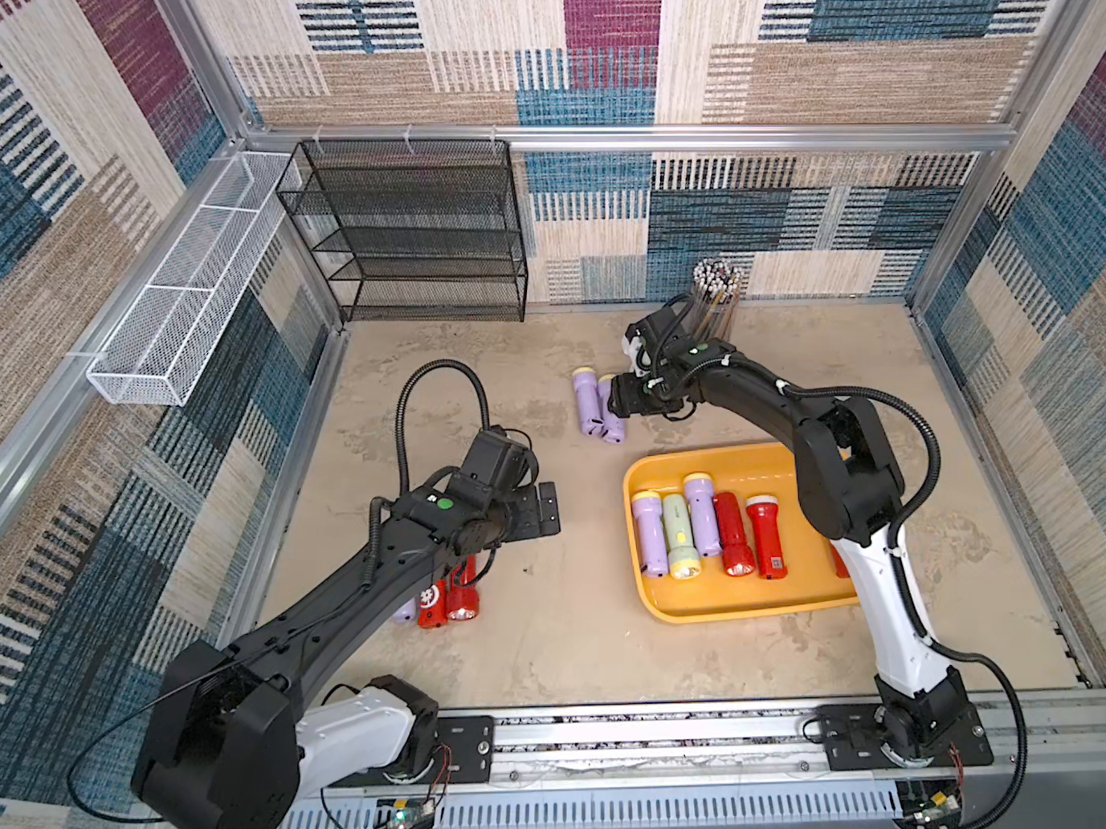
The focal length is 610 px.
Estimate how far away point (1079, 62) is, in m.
0.84
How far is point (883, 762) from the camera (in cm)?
73.2
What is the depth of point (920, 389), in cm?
110.8
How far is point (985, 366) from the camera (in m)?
1.07
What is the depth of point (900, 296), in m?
1.26
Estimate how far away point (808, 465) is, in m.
0.61
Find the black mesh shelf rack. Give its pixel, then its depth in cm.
(398, 225), 111.0 cm
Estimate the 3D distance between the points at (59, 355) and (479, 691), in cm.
61.8
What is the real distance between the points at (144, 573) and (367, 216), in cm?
63.7
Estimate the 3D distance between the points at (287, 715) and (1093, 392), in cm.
99.3
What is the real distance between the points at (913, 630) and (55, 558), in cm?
89.5
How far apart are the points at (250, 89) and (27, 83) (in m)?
0.33
